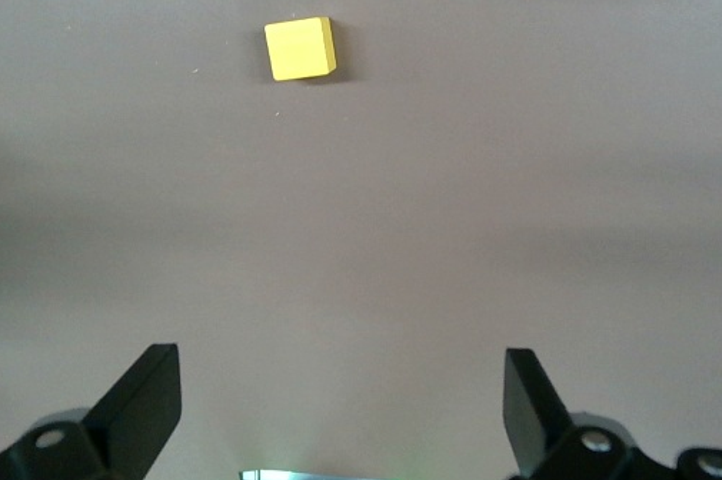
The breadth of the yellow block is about 5.4 centimetres.
